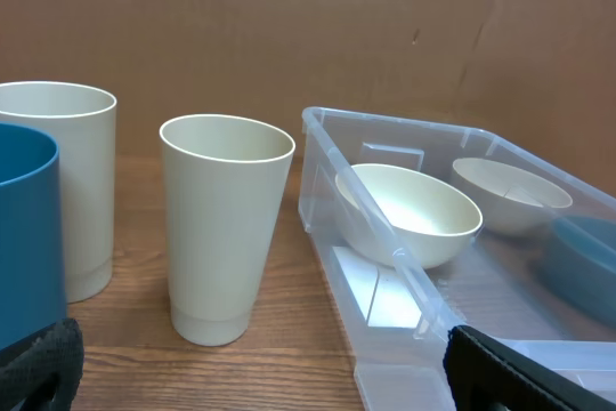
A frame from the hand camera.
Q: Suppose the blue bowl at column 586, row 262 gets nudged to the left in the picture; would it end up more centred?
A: yes
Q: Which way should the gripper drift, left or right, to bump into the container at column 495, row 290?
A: right
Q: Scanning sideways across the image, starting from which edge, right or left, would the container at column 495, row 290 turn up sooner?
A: right
